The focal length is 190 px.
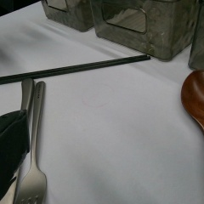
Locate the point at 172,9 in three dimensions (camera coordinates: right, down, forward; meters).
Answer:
(0.075, -0.100, 0.199)

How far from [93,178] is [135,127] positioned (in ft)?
0.201

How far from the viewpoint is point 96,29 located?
1.038 feet

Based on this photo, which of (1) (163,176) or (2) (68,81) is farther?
(2) (68,81)

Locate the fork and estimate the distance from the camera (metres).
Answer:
(33,169), 0.163 metres

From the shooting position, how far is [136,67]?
9.69 inches

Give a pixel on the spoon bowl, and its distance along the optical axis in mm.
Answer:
(201, 96), 177 mm

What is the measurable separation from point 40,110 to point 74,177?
0.307 ft

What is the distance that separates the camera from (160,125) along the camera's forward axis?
0.580ft

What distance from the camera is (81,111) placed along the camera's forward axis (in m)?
0.208

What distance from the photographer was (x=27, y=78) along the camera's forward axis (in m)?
0.265

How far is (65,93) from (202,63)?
0.539 feet

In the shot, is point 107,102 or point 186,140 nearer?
point 186,140

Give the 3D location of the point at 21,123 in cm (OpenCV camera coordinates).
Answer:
(-3.5, 0.9, 8.0)

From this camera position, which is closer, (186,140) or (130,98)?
(186,140)

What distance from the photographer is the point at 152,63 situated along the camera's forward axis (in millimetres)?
246

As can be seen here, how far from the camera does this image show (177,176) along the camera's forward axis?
0.142 metres

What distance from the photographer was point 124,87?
0.728 feet

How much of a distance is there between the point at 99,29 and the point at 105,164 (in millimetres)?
230
